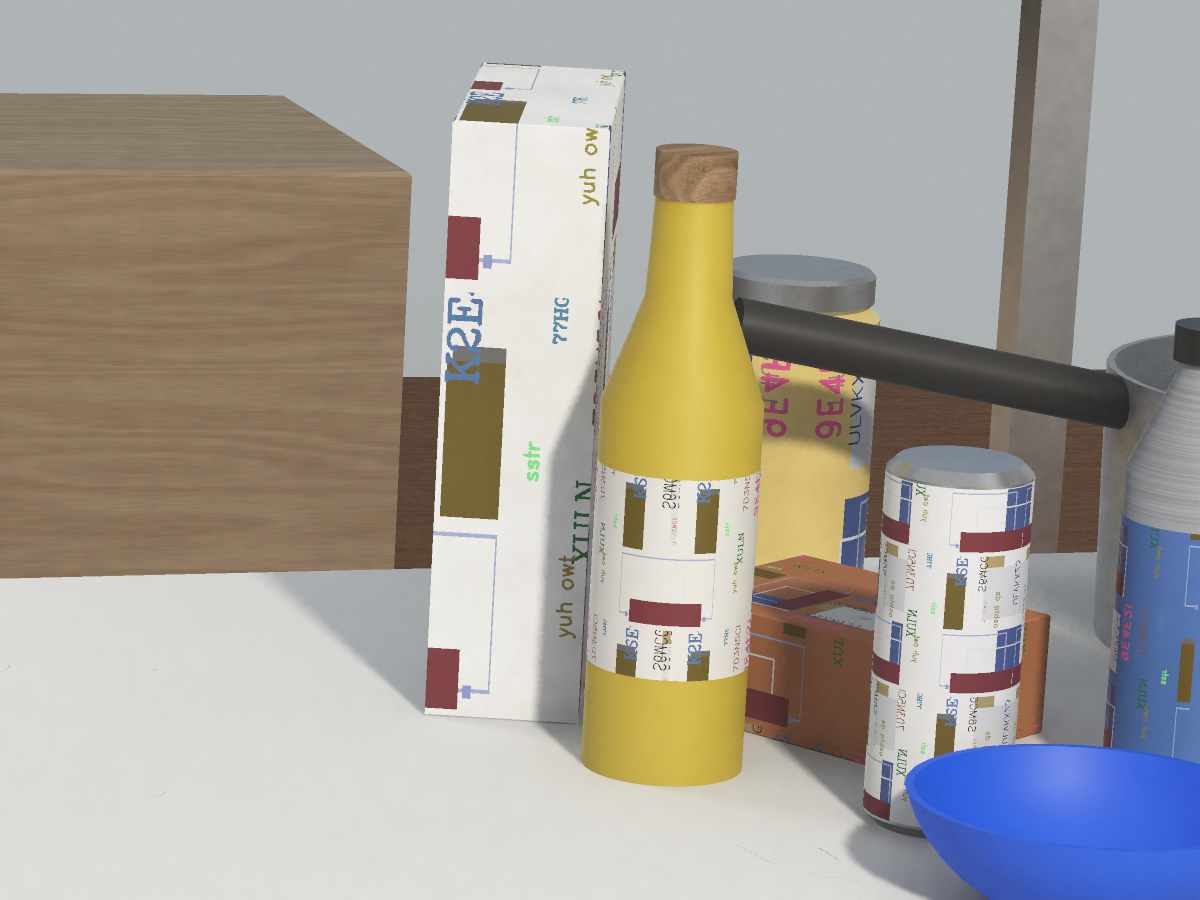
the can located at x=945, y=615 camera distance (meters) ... 1.7
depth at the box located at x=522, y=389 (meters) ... 1.8
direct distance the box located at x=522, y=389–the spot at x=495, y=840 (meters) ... 0.2
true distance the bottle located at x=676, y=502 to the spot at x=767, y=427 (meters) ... 0.3
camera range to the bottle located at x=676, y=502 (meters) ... 1.7
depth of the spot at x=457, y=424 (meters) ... 1.8
